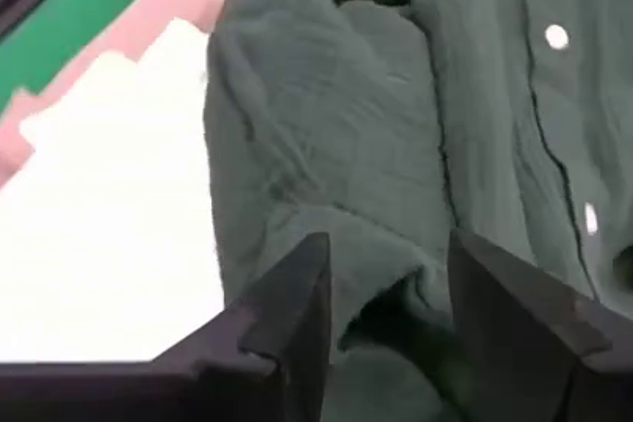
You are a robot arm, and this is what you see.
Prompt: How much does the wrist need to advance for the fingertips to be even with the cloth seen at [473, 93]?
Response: Around 0.112 metres to go.

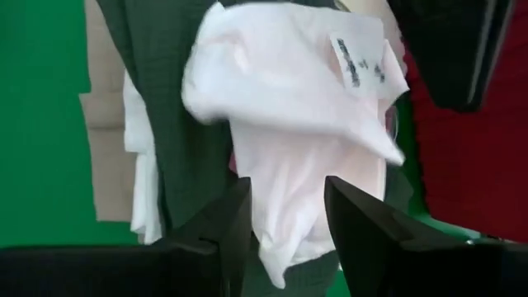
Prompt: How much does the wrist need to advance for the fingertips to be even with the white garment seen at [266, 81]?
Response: Around 0.074 metres to go.

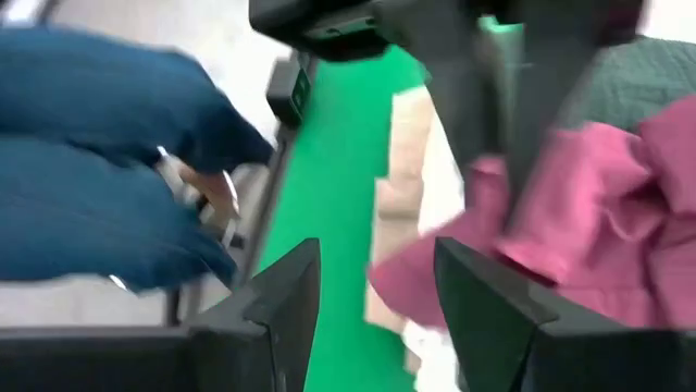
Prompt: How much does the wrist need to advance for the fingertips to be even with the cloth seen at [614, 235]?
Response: Around 0.060 metres to go.

